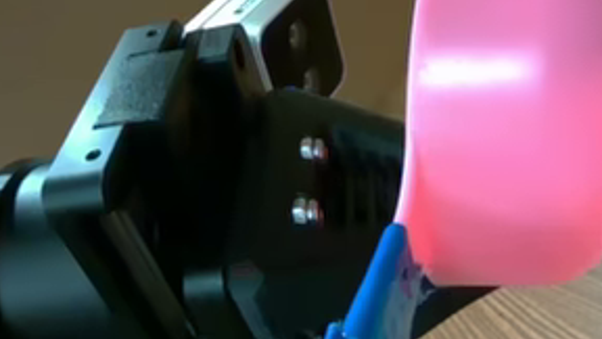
> In this picture, how far from the camera is pixel (506, 122)? Roughly is fine. Write numbers in words.
One hundred six millimetres
> What depth would a depth sensor at the camera report for pixel (293, 101)? Roughly is fine. Write numbers in words.
One hundred seventy-one millimetres
> Of the two, pixel (180, 312) and pixel (258, 95), which is closest to the camera?
Pixel (180, 312)
> In three-dimensional space, how far apart are pixel (180, 312) and pixel (327, 224)? Roughly is fine. Write numbers in words.
Thirty-seven millimetres
> Which is more close to camera, pixel (325, 132) or pixel (247, 268)?
Pixel (247, 268)
> How far are pixel (247, 268) and pixel (506, 122) from each other? Roughly is fine. Write numbers in words.
Fifty-eight millimetres
